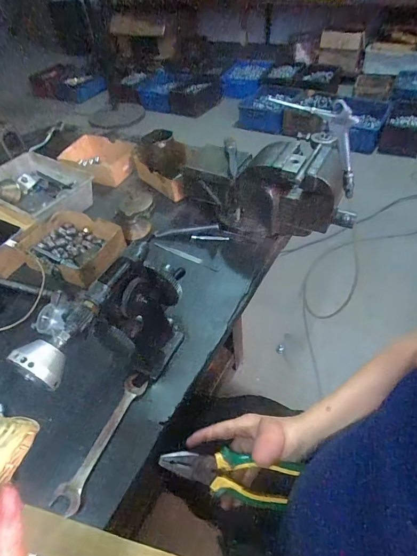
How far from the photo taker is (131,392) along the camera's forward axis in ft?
1.535

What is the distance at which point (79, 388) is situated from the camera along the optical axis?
47.4 cm

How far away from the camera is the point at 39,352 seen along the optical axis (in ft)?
1.052

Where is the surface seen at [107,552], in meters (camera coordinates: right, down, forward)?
(-0.098, 0.266, 0.332)

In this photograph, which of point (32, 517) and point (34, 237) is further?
point (34, 237)

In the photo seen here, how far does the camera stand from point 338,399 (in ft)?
1.391

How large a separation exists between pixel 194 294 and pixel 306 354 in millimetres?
779

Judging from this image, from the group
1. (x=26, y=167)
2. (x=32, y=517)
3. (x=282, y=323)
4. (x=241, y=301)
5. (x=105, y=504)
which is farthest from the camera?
(x=282, y=323)

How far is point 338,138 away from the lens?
64.2 cm

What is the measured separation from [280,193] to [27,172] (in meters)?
0.607

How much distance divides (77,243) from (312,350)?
2.889 ft

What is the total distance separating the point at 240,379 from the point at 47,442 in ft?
2.768

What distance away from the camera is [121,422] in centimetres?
44.5

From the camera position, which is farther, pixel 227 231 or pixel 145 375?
pixel 227 231

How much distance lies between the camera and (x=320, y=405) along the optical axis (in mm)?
431

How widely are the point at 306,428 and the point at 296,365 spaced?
83.8cm

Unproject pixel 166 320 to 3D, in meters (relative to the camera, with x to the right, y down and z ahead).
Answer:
(-0.066, 0.066, 0.533)

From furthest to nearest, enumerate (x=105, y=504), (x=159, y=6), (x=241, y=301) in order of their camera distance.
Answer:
(x=241, y=301), (x=159, y=6), (x=105, y=504)

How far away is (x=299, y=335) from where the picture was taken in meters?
1.226

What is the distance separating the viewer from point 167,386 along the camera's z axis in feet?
1.598

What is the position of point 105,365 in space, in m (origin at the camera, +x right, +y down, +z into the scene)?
(-0.146, 0.124, 0.486)

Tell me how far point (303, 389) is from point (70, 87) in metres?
1.235
